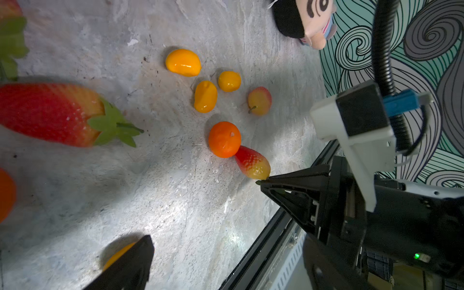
Prompt: Along the camera's left-right direction, which way would the red-yellow fruit at (260, 100) have to move to get closer to the bigger leafy strawberry at (50, 114): left or right?
Response: Left

Prompt: Is the gripper's left side, from the camera's view, the side facing the red-yellow fruit at (260, 100)?
Response: No

Prompt: If the camera's near clipping plane were pushed steadily outward, which of the red-yellow fruit at (260, 100) or the bigger leafy strawberry at (50, 114) would get clipped first?
Response: The bigger leafy strawberry

